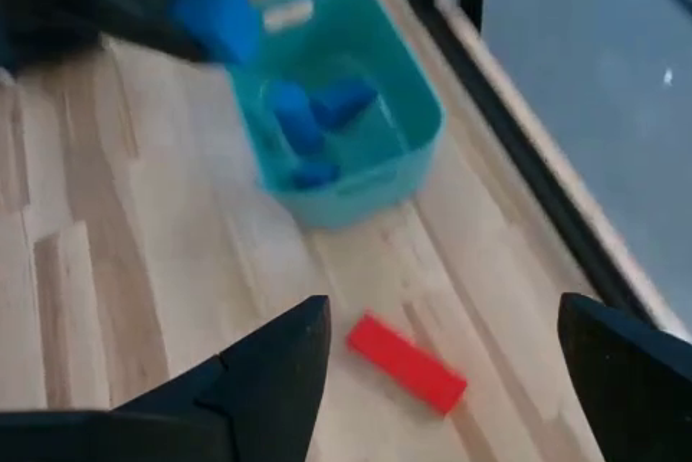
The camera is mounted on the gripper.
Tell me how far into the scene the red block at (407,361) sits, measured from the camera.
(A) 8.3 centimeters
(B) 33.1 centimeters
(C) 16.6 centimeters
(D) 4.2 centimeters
B

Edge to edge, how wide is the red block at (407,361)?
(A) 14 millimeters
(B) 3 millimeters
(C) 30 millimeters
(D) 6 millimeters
C

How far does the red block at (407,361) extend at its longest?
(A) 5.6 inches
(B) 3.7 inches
B

